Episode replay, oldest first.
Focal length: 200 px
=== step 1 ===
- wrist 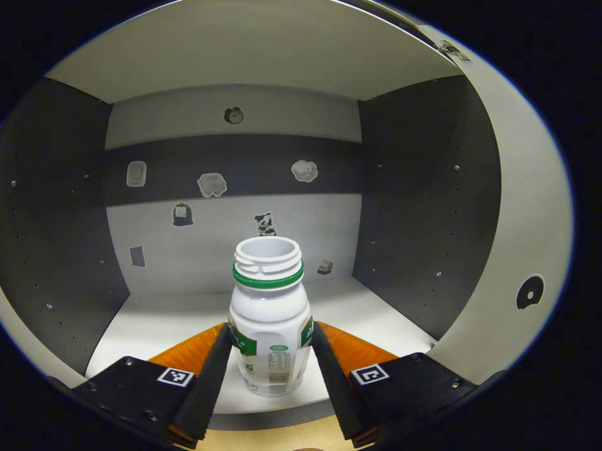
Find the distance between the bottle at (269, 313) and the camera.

It's roughly 3.4 inches from the lens.

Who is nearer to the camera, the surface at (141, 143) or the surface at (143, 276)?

the surface at (141, 143)

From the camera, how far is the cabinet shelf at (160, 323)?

I'd estimate 8.8 inches.

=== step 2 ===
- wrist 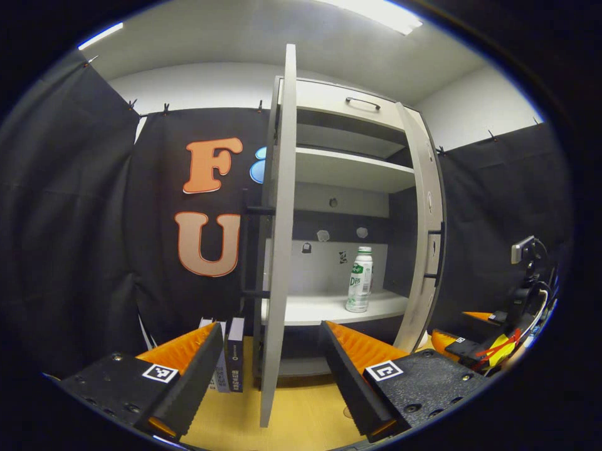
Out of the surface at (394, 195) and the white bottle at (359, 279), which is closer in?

The white bottle at (359, 279) is nearer.

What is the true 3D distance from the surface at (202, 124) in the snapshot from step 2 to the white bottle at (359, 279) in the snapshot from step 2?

Approximately 39.7 inches.

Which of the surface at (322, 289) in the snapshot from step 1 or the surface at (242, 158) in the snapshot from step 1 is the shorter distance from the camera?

Going with the surface at (242, 158) in the snapshot from step 1.

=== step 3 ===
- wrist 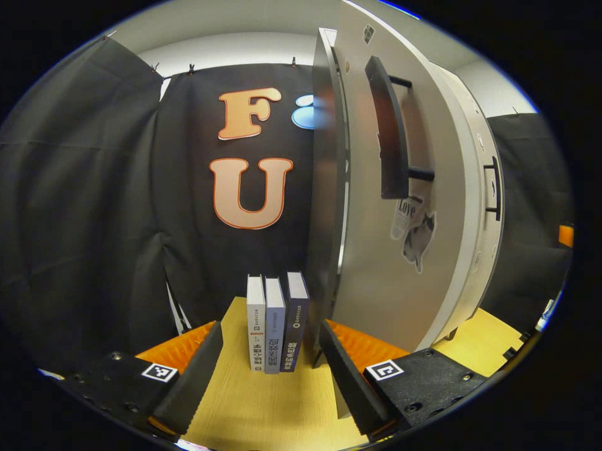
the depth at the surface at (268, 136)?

I'd say 26.8 inches.

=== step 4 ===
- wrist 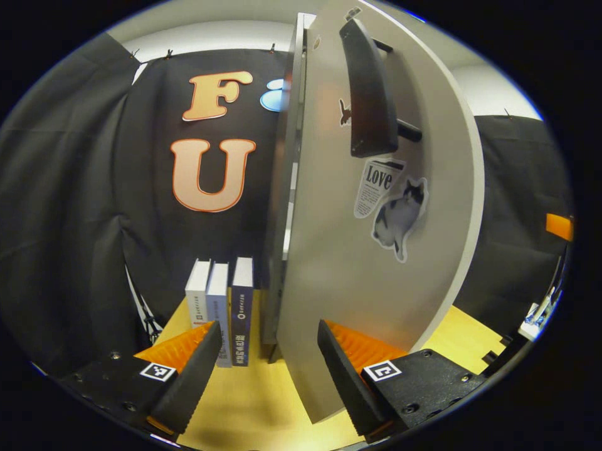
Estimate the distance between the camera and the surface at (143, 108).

I'd say 18.7 inches.

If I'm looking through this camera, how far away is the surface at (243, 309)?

It's about 11.9 inches away.

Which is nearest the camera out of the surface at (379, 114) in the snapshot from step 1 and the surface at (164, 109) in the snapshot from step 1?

The surface at (164, 109) in the snapshot from step 1 is closer.

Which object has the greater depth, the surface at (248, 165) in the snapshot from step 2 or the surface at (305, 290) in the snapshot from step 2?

It's the surface at (248, 165) in the snapshot from step 2.

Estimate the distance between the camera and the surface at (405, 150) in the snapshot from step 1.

It's about 10.5 inches away.

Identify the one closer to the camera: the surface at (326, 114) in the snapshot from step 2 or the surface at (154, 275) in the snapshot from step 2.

Going with the surface at (326, 114) in the snapshot from step 2.

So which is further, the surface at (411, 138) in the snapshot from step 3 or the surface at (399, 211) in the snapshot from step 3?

The more distant is the surface at (399, 211) in the snapshot from step 3.

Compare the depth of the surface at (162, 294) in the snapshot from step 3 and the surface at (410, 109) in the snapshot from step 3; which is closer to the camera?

Should be the surface at (410, 109) in the snapshot from step 3.

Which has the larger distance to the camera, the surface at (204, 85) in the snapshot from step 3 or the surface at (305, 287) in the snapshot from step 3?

The surface at (204, 85) in the snapshot from step 3, I'd say.

